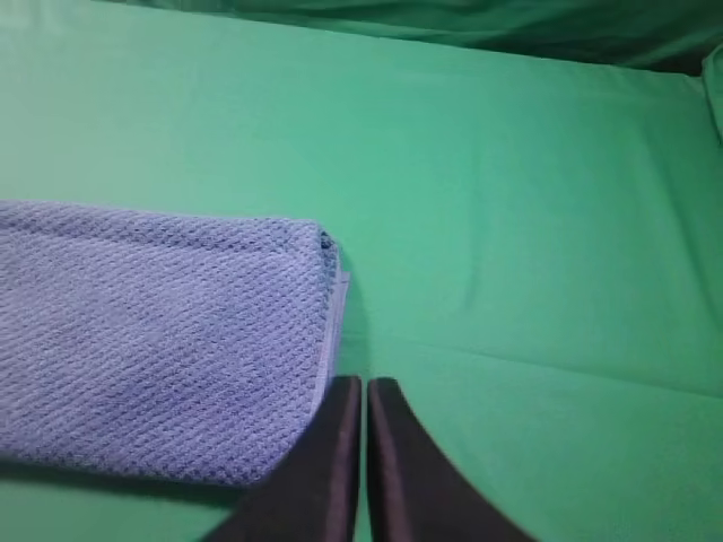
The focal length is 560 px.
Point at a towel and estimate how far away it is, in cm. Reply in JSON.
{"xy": [170, 343], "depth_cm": 42.4}
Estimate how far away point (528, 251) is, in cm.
49.5
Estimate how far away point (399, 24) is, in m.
0.64
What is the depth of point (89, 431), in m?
0.40
